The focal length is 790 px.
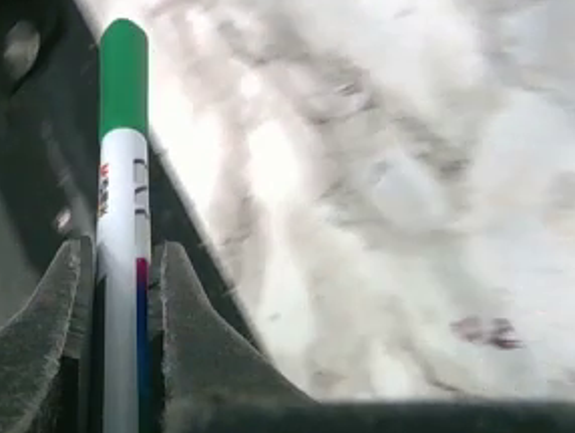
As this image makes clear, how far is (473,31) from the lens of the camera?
269mm

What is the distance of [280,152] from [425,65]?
0.071m

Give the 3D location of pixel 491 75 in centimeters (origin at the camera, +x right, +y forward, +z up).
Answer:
(6.6, 26.7, 4.6)

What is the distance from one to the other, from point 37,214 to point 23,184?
0.072 feet

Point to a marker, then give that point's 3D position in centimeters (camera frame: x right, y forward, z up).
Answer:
[121,331], at (-2.6, 12.1, -1.8)

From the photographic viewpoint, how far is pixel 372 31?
0.960ft

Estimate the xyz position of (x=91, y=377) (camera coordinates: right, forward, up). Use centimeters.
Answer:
(-2.7, 10.6, -2.2)

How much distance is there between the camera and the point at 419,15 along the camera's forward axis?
281mm

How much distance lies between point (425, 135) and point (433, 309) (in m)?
0.060

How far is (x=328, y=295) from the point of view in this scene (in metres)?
0.313

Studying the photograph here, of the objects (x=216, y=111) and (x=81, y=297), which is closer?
(x=81, y=297)

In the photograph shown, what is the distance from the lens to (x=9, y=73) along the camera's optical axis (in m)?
0.437

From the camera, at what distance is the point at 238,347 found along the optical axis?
0.318ft

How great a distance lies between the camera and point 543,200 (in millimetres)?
260

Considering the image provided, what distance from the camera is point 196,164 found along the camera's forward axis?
0.353m

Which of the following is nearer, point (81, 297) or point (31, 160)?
point (81, 297)

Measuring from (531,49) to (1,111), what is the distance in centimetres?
31.0
